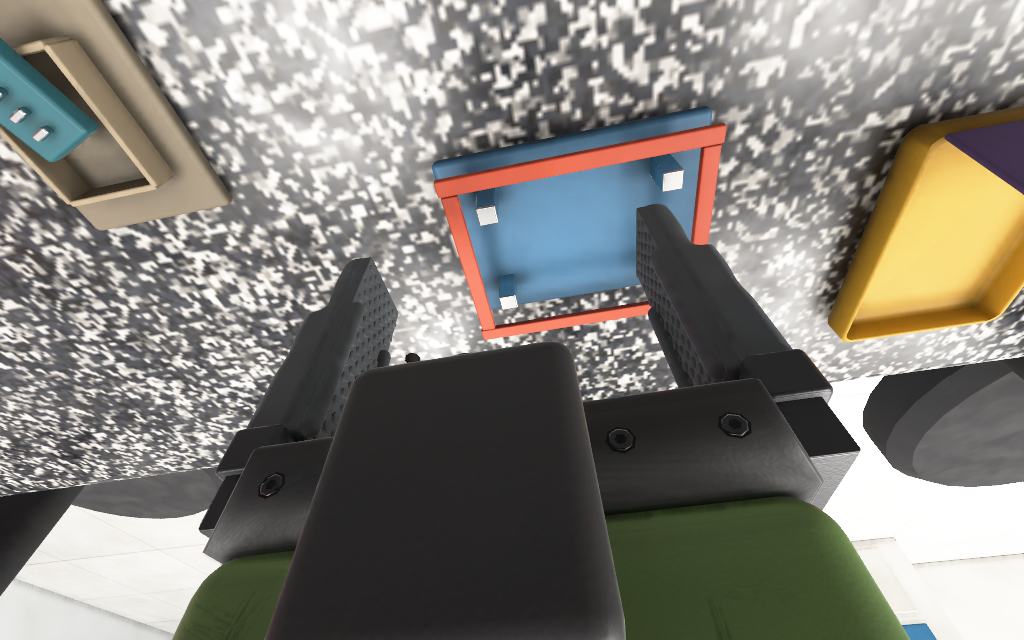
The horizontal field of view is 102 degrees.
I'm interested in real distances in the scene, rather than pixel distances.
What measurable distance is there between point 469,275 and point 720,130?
13.4 centimetres

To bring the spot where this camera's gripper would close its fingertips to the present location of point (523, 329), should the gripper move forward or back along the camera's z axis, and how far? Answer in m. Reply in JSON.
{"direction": "forward", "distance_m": 0.094}

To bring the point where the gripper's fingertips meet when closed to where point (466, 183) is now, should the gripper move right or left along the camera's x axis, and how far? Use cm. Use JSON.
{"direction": "left", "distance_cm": 1.9}

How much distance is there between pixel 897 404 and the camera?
0.546m

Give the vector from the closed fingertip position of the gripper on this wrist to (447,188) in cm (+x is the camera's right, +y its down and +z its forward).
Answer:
(-2.8, -4.0, 3.5)

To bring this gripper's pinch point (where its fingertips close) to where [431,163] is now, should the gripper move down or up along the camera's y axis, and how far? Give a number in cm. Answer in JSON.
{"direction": "up", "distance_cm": 6.1}

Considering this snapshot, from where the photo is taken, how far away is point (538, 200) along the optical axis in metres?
0.225

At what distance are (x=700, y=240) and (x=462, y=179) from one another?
124 mm

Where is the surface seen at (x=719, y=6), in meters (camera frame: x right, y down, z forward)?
(0.089, -0.134, 0.178)

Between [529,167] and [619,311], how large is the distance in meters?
0.102

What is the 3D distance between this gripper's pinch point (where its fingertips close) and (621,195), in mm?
102

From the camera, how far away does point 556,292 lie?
266 millimetres

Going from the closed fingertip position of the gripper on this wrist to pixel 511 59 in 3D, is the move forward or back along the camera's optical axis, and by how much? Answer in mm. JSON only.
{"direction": "forward", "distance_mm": 32}

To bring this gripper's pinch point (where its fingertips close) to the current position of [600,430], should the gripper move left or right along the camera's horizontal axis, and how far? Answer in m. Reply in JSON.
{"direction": "right", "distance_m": 0.017}

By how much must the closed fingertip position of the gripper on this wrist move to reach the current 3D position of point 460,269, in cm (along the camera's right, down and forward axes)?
(-3.1, -1.1, 10.5)

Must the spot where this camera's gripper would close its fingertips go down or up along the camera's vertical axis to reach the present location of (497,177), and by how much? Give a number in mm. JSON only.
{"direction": "up", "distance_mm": 44}

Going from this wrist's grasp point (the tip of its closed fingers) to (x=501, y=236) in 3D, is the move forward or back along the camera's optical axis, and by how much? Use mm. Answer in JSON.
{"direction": "forward", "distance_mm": 82}

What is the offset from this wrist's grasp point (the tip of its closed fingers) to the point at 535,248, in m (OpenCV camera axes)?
(0.016, -0.021, 0.088)

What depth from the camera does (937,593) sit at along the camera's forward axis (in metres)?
2.728

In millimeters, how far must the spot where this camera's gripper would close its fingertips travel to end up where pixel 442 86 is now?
101
